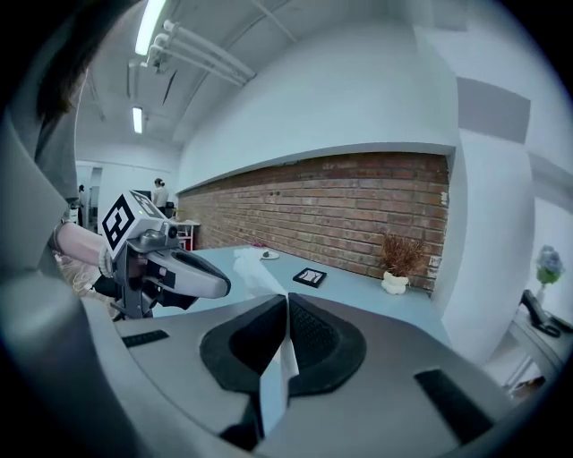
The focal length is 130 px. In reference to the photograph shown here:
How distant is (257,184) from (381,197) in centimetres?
101.7

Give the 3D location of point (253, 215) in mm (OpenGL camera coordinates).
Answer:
(-329, 119, -1232)

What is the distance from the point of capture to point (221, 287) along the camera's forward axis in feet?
0.48

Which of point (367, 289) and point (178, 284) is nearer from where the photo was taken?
point (178, 284)

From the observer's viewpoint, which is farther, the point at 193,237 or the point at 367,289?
the point at 193,237

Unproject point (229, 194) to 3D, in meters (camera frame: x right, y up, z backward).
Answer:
(-0.717, 0.402, -1.527)

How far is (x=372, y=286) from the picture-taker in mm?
536

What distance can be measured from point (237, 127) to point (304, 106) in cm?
90.5

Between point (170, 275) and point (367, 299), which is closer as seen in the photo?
point (170, 275)

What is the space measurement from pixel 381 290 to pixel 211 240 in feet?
6.62

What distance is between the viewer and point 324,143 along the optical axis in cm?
68.0

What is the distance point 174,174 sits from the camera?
3498 millimetres

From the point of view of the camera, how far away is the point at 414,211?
1.742 ft

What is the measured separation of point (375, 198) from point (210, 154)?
7.007 feet

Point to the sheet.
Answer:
[277, 371]

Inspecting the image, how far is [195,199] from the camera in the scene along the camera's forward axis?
2.40m

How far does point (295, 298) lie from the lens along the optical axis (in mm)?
102

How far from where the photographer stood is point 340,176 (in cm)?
76.4
